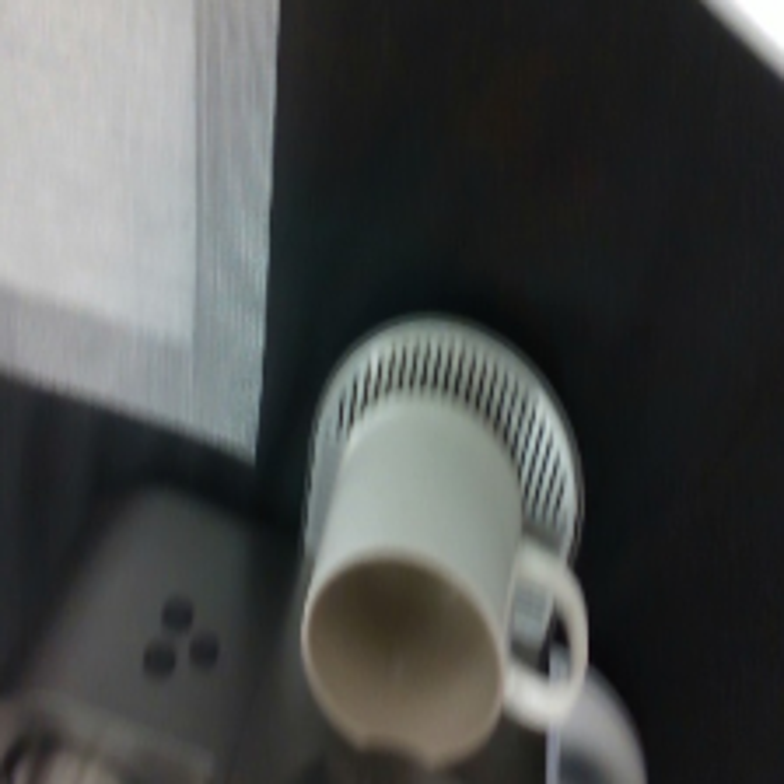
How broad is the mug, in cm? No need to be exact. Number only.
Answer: 11
